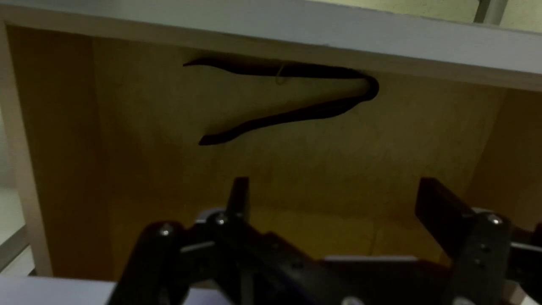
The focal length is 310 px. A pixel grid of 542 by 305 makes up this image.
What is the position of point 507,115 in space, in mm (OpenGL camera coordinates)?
(214, 35, -285)

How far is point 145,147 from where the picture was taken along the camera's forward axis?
0.936ft

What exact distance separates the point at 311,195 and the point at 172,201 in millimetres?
139

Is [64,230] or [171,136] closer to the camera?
[64,230]

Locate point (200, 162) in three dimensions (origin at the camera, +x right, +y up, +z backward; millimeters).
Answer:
(-70, -9, -296)

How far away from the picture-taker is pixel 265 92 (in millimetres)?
272

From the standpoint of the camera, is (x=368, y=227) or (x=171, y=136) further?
(x=368, y=227)

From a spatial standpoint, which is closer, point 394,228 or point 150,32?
point 150,32

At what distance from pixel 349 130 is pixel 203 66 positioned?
0.472 feet

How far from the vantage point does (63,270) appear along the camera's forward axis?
0.753 ft

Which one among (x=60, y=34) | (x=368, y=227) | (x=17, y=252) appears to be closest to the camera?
(x=60, y=34)

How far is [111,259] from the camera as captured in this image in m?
0.319

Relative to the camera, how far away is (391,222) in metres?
0.335

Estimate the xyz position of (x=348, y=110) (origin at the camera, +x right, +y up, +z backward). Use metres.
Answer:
(0.066, 0.038, -0.274)

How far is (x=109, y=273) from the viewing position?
319mm

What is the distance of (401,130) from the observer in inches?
11.61

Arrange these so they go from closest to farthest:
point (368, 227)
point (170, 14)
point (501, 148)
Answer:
point (170, 14) → point (501, 148) → point (368, 227)

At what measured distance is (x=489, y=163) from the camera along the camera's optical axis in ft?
0.983

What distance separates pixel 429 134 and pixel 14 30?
1.044 feet

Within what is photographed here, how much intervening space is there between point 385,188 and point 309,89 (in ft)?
0.437

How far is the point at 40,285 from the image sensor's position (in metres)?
0.179

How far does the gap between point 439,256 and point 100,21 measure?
15.20 inches

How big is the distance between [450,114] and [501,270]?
0.243m
